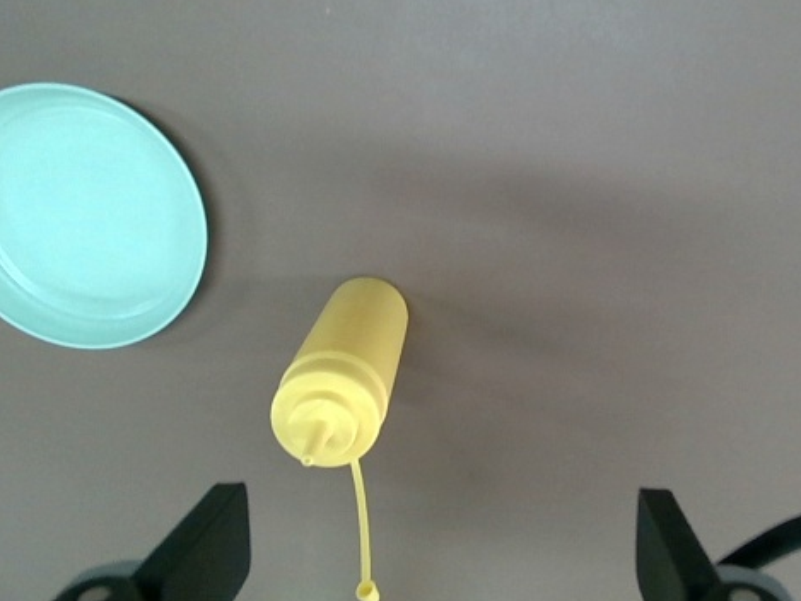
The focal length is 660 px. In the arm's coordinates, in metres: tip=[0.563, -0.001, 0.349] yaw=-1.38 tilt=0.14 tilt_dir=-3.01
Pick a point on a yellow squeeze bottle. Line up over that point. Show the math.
Yellow squeeze bottle: at (330, 403)
Going straight down, the gripper lands at: (476, 221)
Gap right in the image ≈ -0.078 m
Gap up in the image ≈ -0.065 m
Image right, in the arm's axes = (cos(yaw), sin(yaw)) = (cos(-1.38), sin(-1.38)) = (0.190, -0.982)
Image up, in the arm's axes = (-sin(yaw), cos(yaw)) = (0.982, 0.190)
Move = gap right × image right + gap up × image up = -0.078 × (0.190, -0.982) + (-0.065) × (0.982, 0.190) = (-0.079, 0.064) m
New position = tip + move = (0.563, -0.001) + (-0.079, 0.064) = (0.484, 0.063) m
Distance to move = √((-0.079)² + 0.064²) = 0.102 m
Lined up already (within 0.02 m)? 0.102 ≥ 0.02, so no
